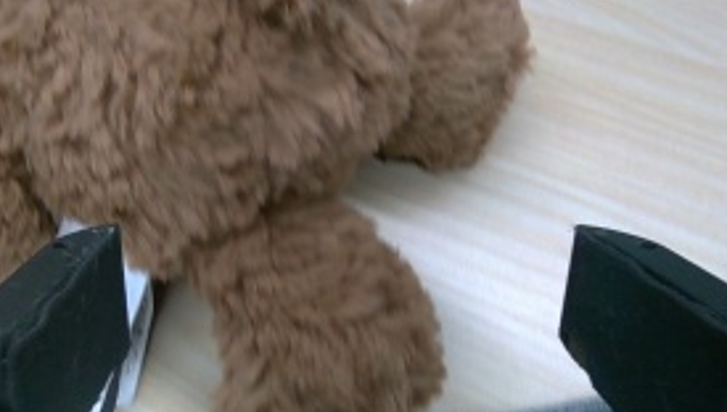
The extra depth of pixel (543, 270) over pixel (141, 59) is 92 mm.
From the viewpoint of this photo, pixel (270, 69) is 158 mm away.
In the real scene, pixel (270, 69) and pixel (289, 9) are separated by 17 mm, point to point.
Pixel (352, 212) appears at a camera distance of 193 mm.
Along the camera's viewing axis, pixel (445, 297) is 235 mm out.
